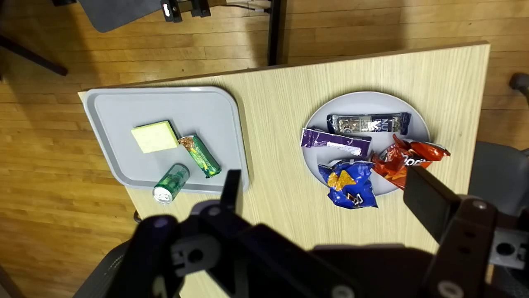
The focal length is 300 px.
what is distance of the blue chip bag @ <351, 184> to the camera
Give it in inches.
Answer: About 25.6 in
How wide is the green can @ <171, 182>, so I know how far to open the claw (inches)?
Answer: About 2.1 in
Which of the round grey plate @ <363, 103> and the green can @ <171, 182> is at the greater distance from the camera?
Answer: The green can
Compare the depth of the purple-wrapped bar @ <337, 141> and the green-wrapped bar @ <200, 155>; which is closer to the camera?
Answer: The purple-wrapped bar
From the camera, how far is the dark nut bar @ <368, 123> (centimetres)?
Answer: About 61.8 cm
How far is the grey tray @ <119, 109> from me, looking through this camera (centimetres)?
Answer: About 76.8 cm
